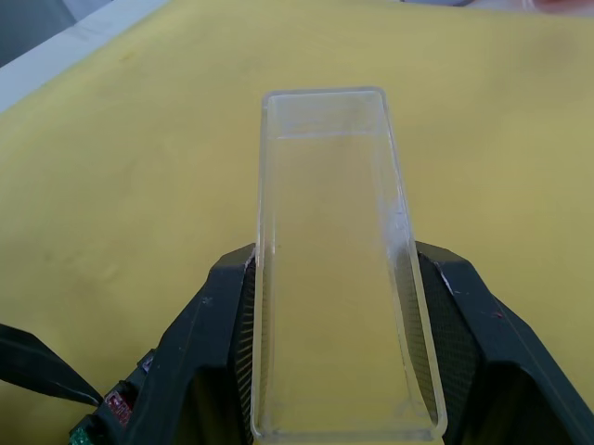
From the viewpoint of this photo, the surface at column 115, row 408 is 5 inches away.
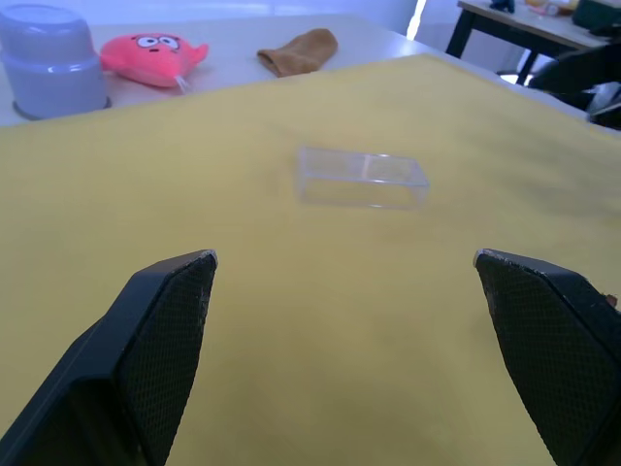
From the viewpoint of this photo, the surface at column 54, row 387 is 2 inches away.
